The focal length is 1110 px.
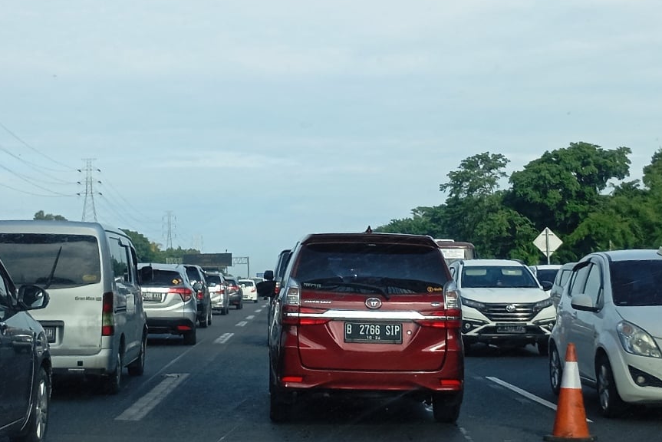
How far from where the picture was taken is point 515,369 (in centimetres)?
1733

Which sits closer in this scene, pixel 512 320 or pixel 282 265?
pixel 512 320

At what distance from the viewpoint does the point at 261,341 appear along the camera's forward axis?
979 inches

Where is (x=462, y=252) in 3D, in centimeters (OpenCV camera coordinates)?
(523, 126, 4378)

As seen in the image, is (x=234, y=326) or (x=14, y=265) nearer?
(x=14, y=265)

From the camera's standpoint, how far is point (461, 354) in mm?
10004

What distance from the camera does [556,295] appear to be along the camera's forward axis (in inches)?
766

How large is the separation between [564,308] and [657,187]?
2346 inches

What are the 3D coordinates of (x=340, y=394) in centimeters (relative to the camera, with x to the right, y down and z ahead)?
(8, 157, 1002)

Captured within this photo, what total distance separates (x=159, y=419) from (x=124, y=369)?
5706 millimetres

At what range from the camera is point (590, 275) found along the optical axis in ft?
41.2

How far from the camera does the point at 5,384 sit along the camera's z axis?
25.3ft

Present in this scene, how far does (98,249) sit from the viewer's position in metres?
12.7

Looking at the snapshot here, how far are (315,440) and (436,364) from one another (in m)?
1.27

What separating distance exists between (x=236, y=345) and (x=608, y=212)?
5361 centimetres

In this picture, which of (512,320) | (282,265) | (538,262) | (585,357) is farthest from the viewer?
(538,262)

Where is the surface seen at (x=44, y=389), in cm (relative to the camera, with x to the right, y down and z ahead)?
(-232, 136, 899)

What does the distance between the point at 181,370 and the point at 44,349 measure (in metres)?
8.19

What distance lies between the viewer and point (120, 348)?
13.5m

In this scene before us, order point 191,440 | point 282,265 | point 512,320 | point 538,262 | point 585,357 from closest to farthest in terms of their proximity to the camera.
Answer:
point 191,440, point 585,357, point 512,320, point 282,265, point 538,262

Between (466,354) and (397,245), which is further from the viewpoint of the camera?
(466,354)

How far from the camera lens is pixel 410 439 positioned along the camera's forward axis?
9.67 metres

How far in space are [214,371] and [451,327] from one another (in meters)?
7.60
